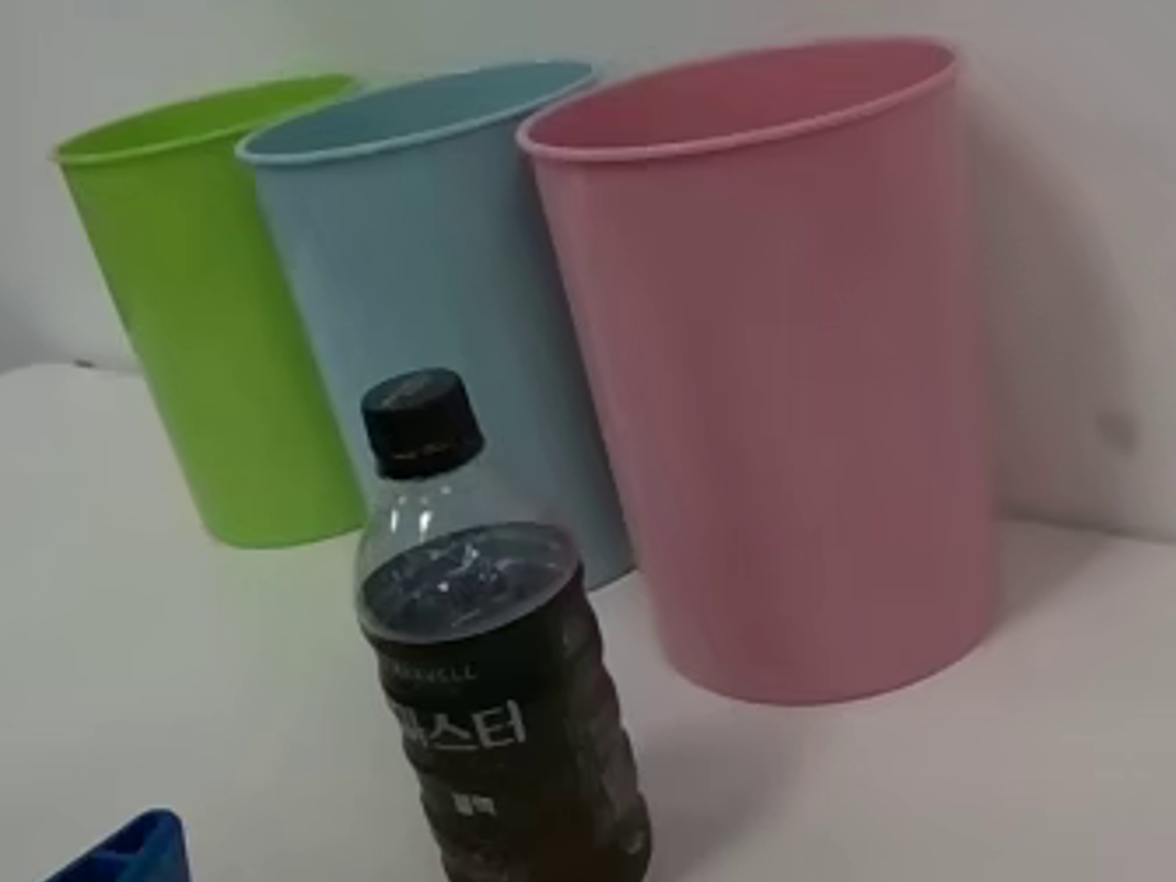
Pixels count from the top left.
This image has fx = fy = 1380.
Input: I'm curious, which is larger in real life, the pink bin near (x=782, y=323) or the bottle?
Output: the pink bin
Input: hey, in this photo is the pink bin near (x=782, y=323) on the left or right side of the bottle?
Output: right
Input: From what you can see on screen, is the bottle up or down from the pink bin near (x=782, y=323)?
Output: down
